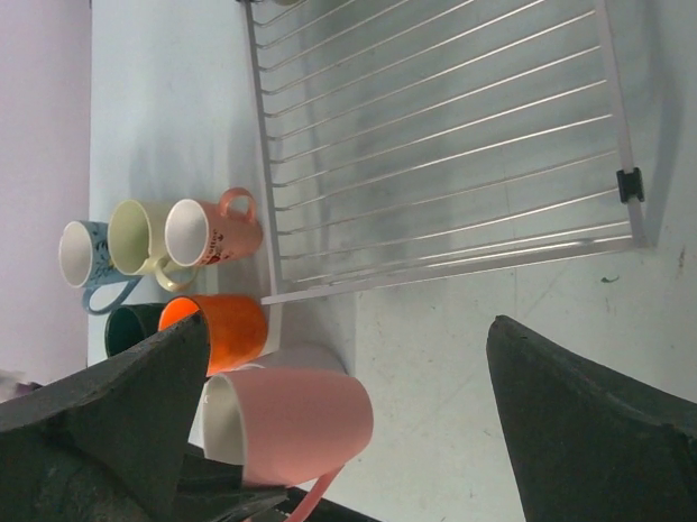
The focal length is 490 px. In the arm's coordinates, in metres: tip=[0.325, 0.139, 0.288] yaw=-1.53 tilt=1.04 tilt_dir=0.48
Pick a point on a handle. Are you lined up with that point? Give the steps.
Handle: pixel (319, 488)
Where the gripper would land if lowered vertically: (554, 292)
Offset right in the picture ≈ -0.129 m
Offset up in the picture ≈ -0.139 m
Picture right, in the arm's axes = (cos(yaw), sin(yaw)) = (cos(-1.53), sin(-1.53)) = (0.041, -0.999)
Picture up, in the arm's axes = (-sin(yaw), cos(yaw)) = (0.999, 0.041)
Move = offset right × picture right + offset up × picture up = -0.129 × (0.041, -0.999) + (-0.139) × (0.999, 0.041) = (-0.144, 0.123) m
Target = tip + move = (0.325, 0.139) + (-0.144, 0.123) = (0.181, 0.262) m
Distance to move = √((-0.144)² + 0.123²) = 0.189 m
Lined up (within 0.02 m)? 0.189 ≥ 0.02, so no
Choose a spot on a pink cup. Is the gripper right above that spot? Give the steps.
Pink cup: pixel (286, 415)
Where the gripper would land if lowered vertically: (554, 292)
Offset right in the picture ≈ -0.121 m
Offset up in the picture ≈ -0.075 m
Picture right, in the arm's axes = (cos(yaw), sin(yaw)) = (cos(-1.53), sin(-1.53)) = (0.041, -0.999)
Picture up, in the arm's axes = (-sin(yaw), cos(yaw)) = (0.999, 0.041)
Move = offset right × picture right + offset up × picture up = -0.121 × (0.041, -0.999) + (-0.075) × (0.999, 0.041) = (-0.080, 0.118) m
Target = tip + move = (0.325, 0.139) + (-0.080, 0.118) = (0.245, 0.257) m
Distance to move = √((-0.080)² + 0.118²) = 0.143 m
Lined up (within 0.02 m)? 0.143 ≥ 0.02, so no
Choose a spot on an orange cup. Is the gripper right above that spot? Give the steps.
Orange cup: pixel (234, 317)
Where the gripper would land if lowered vertically: (554, 292)
Offset right in the picture ≈ -0.310 m
Offset up in the picture ≈ -0.033 m
Picture right, in the arm's axes = (cos(yaw), sin(yaw)) = (cos(-1.53), sin(-1.53)) = (0.041, -0.999)
Picture up, in the arm's axes = (-sin(yaw), cos(yaw)) = (0.999, 0.041)
Move = offset right × picture right + offset up × picture up = -0.310 × (0.041, -0.999) + (-0.033) × (0.999, 0.041) = (-0.046, 0.308) m
Target = tip + move = (0.325, 0.139) + (-0.046, 0.308) = (0.279, 0.447) m
Distance to move = √((-0.046)² + 0.308²) = 0.311 m
Lined up (within 0.02 m)? 0.311 ≥ 0.02, so no
